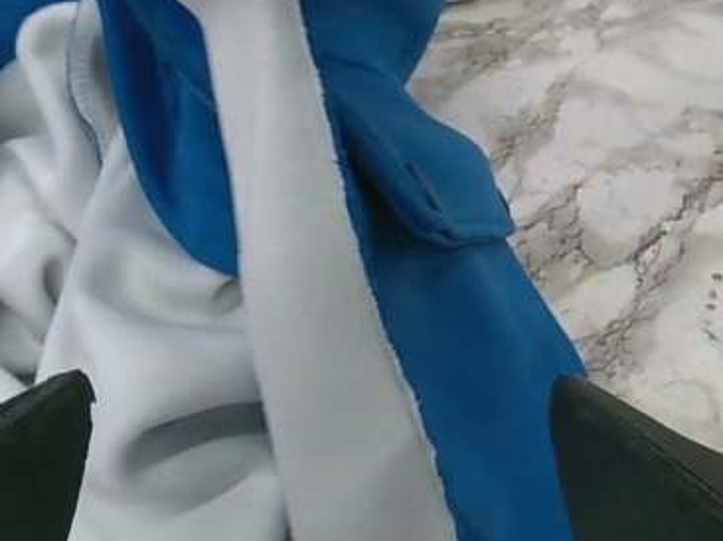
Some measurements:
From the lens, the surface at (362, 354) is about 153 millimetres away.
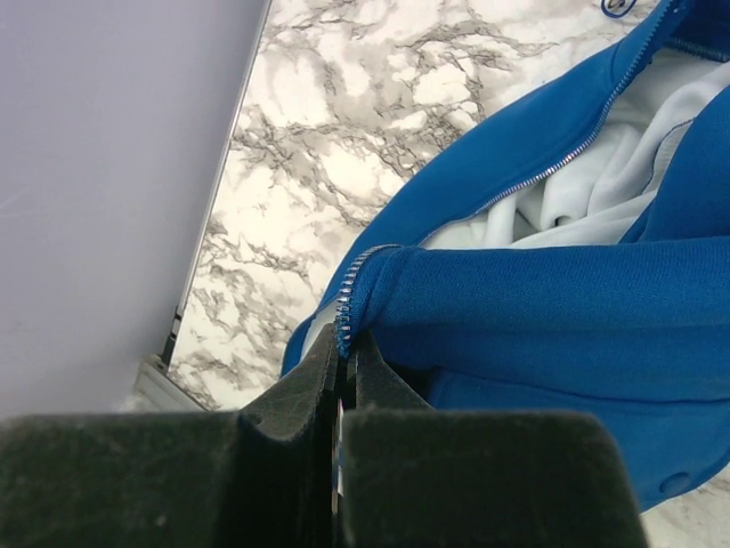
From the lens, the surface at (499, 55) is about 401 millimetres away.
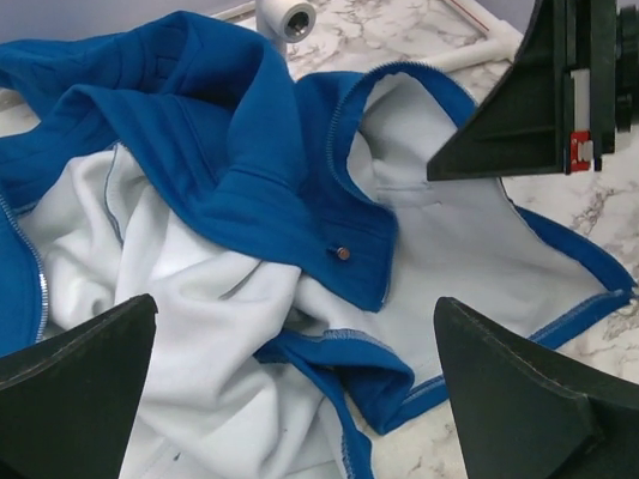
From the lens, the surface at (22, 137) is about 420 millimetres away.
